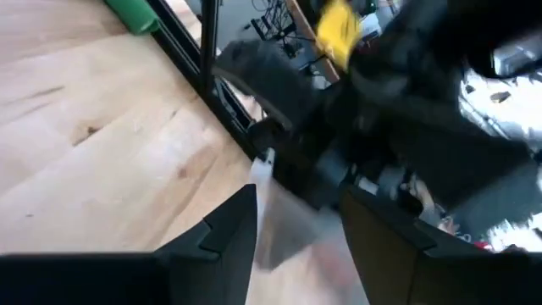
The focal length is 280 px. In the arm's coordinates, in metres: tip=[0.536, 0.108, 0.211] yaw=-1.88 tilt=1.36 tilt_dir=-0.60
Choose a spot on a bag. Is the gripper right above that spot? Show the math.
Bag: at (275, 229)
Where the gripper would land: below the picture
Offset right in the picture ≈ 0.044 m
Offset up in the picture ≈ 0.026 m
Picture right, in the arm's axes = (cos(yaw), sin(yaw)) = (cos(-1.88), sin(-1.88)) = (-0.304, -0.953)
Picture up, in the arm's axes = (-sin(yaw), cos(yaw)) = (0.953, -0.304)
Move = offset right * picture right + offset up * picture up = 0.044 * (-0.304, -0.953) + 0.026 * (0.953, -0.304) = (0.011, -0.050) m
Goal = tip + move = (0.536, 0.108) + (0.011, -0.050) = (0.547, 0.058) m
Distance to move = sqrt(0.011^2 + (-0.050)^2) = 0.051 m
Lined up (within 0.02 m)? 0.051 >= 0.02, so no
